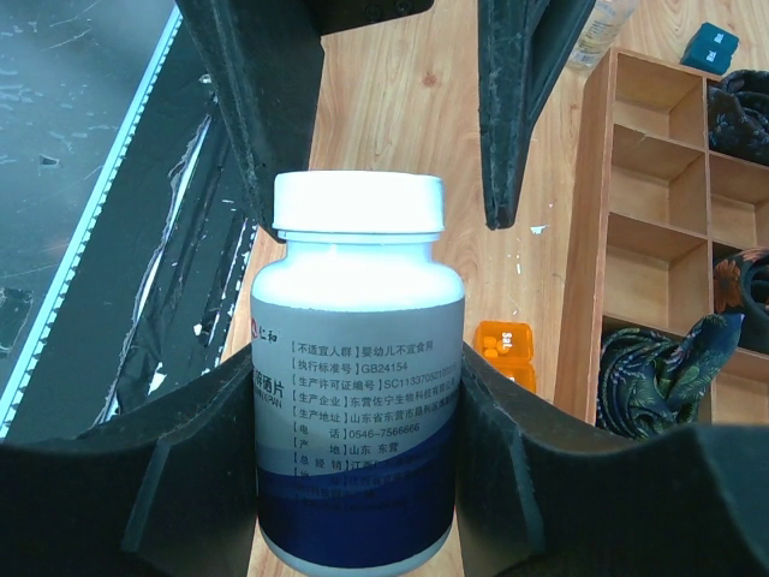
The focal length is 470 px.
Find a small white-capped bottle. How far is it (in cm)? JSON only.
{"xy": [358, 315], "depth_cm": 8.7}
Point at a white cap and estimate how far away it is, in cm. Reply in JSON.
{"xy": [316, 201], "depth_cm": 9.0}
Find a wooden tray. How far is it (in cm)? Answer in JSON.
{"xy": [663, 204], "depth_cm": 41.4}
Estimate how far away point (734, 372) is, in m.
0.36
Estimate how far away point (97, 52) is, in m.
0.40
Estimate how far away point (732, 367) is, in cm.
35.0
